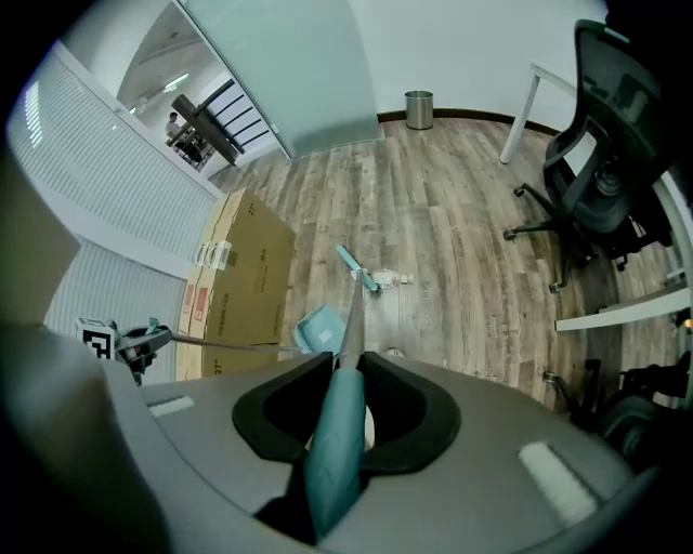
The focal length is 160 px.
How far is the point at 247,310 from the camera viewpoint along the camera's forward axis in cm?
62.7

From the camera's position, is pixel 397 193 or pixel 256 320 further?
pixel 397 193

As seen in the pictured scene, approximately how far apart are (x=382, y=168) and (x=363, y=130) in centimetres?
46.4

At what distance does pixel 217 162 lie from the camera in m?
1.92

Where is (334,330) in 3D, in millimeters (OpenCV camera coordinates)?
(-77, 277, 760)

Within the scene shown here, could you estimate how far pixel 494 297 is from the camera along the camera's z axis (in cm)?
61.2

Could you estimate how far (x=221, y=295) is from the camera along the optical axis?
1.674ft

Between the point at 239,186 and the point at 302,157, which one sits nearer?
the point at 302,157

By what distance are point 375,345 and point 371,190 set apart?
0.90 m

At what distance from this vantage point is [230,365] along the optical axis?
50.7 cm

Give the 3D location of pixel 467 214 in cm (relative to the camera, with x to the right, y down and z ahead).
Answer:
(64.9, -32.6, 76.0)

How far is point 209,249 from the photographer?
21.89 inches

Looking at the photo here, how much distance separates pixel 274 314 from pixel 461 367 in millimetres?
932

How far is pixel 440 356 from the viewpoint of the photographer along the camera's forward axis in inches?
24.01

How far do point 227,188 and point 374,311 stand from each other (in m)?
2.24

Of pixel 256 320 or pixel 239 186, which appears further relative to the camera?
pixel 239 186

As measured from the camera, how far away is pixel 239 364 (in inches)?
21.74

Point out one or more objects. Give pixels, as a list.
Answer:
- broom handle [334,460]
